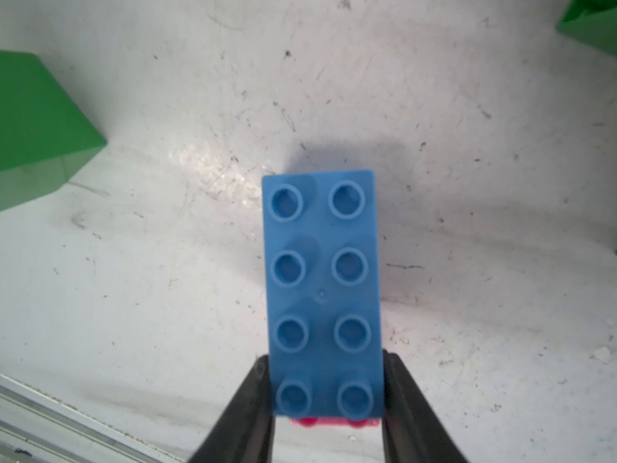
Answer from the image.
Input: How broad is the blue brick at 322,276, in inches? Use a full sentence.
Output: The width across the blue brick at 322,276 works out to 1.2 in.
